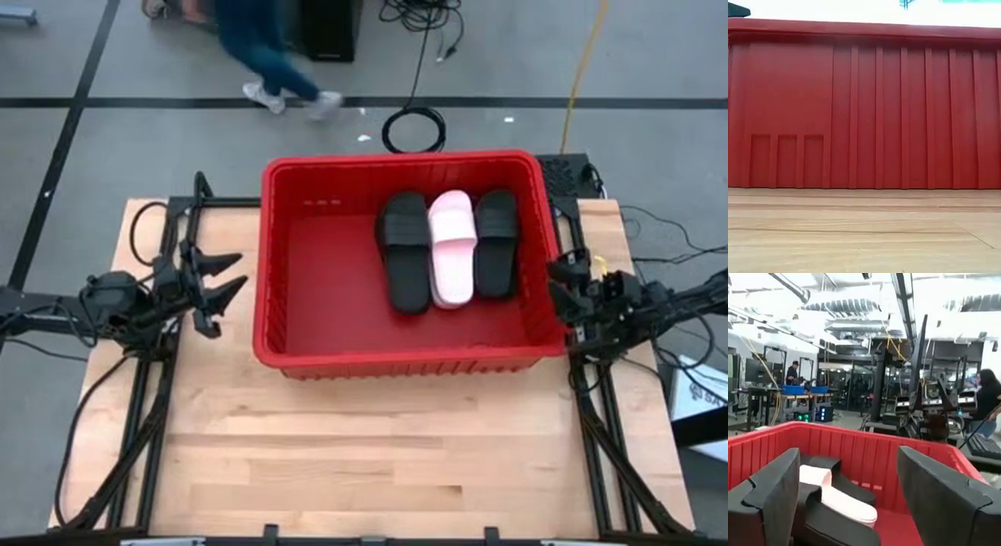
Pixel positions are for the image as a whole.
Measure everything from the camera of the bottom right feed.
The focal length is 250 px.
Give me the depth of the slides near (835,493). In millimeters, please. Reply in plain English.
In this image, the depth of the slides near (835,493) is roughly 547 millimeters.

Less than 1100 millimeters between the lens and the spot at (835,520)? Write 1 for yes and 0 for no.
1

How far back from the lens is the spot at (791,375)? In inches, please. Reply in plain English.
The spot at (791,375) lies at roughly 209.1 inches from the camera.

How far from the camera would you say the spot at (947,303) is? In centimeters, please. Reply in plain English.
Seen from the camera, the spot at (947,303) lies at a depth of 411.4 centimeters.

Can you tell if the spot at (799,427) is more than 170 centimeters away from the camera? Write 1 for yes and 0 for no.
0

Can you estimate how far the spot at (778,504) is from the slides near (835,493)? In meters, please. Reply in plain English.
The slides near (835,493) and the spot at (778,504) are 0.508 meters apart.

